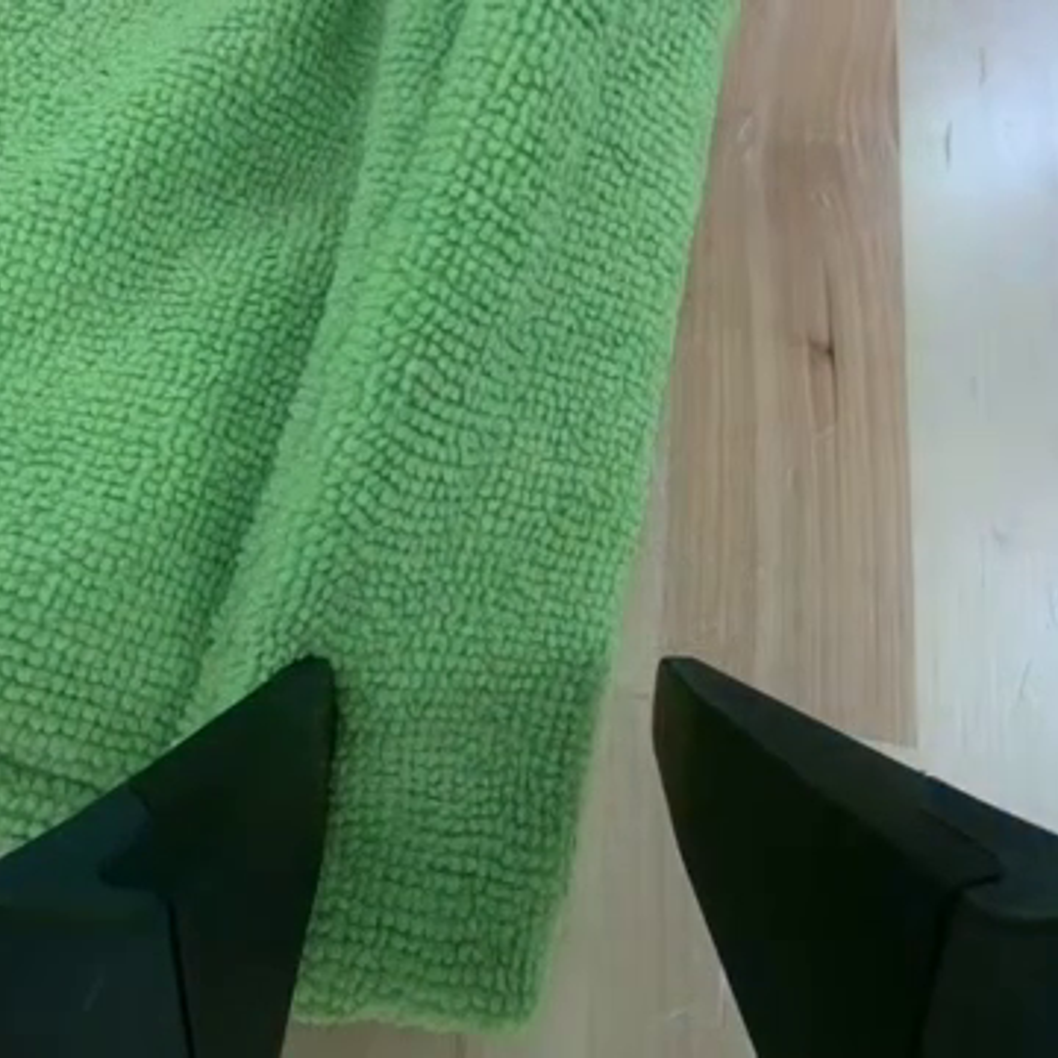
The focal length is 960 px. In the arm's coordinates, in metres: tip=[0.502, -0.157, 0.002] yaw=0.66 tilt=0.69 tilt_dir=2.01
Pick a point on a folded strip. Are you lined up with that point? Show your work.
Folded strip: at (448, 530)
Where the gripper would land if lowered straight down: (480, 707)
Gap right in the image ~ -0.004 m
Gap up in the image ~ 0.019 m
Image right, in the arm's axes = (cos(yaw), sin(yaw)) = (cos(0.66), sin(0.66)) = (0.790, 0.613)
Image up, in the arm's axes = (-sin(yaw), cos(yaw)) = (-0.613, 0.790)
Move = gap right * image right + gap up * image up = -0.004 * (0.790, 0.613) + 0.019 * (-0.613, 0.790) = (-0.015, 0.013) m
Target = tip + move = (0.502, -0.157) + (-0.015, 0.013) = (0.487, -0.144) m
Distance to move = sqrt((-0.015)**2 + 0.013**2) = 0.01985 m
Lined up (within 0.02 m)? 0.01985 < 0.02, so yes
